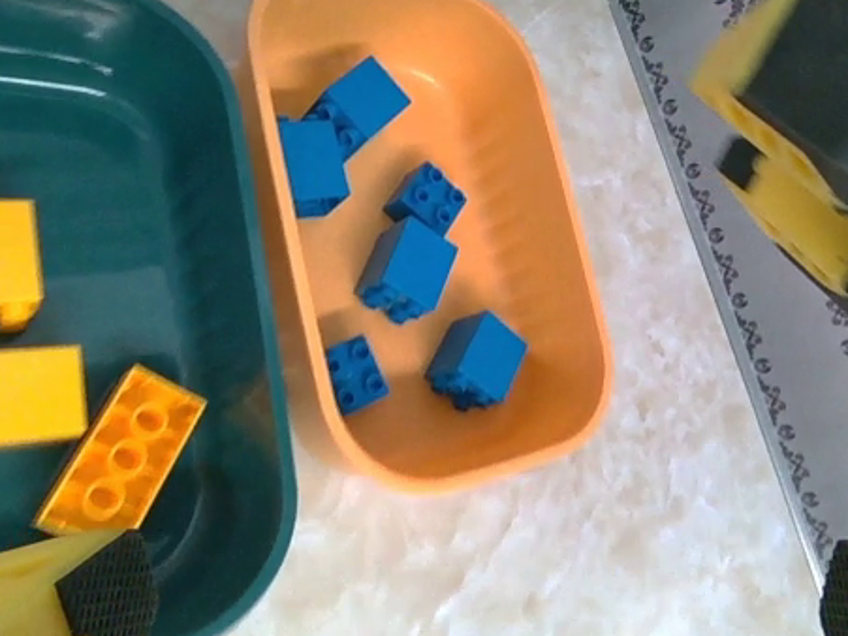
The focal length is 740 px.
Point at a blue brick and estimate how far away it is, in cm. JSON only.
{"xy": [408, 268], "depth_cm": 36.1}
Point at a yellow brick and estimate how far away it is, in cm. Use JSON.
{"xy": [15, 397], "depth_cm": 25.3}
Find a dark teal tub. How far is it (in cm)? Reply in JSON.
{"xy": [53, 87], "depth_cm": 31.2}
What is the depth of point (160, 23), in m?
0.29
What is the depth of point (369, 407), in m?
0.36
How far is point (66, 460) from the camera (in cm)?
28.4
